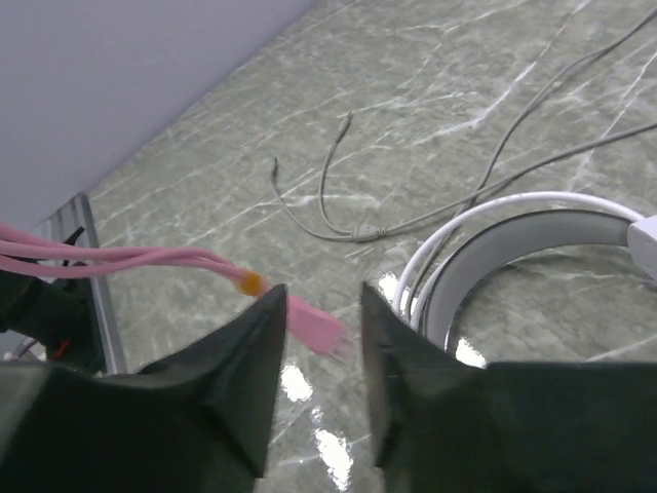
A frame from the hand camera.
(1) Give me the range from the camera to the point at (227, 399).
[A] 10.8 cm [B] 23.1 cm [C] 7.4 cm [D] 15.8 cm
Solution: C
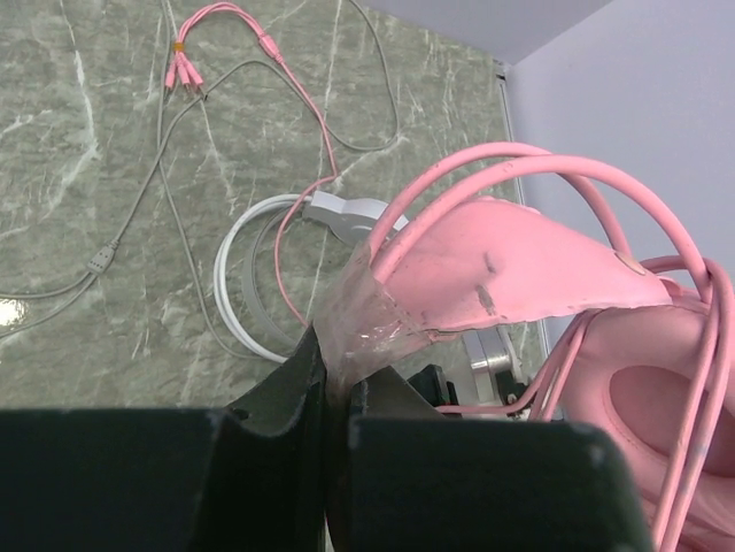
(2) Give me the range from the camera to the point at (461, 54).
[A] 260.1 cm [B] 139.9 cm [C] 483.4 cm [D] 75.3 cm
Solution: D
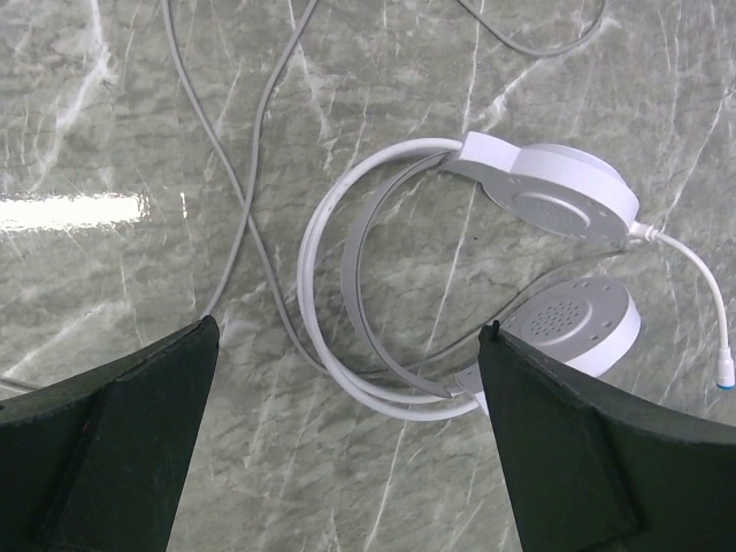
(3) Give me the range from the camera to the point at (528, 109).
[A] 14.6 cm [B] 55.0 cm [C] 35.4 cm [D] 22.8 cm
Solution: C
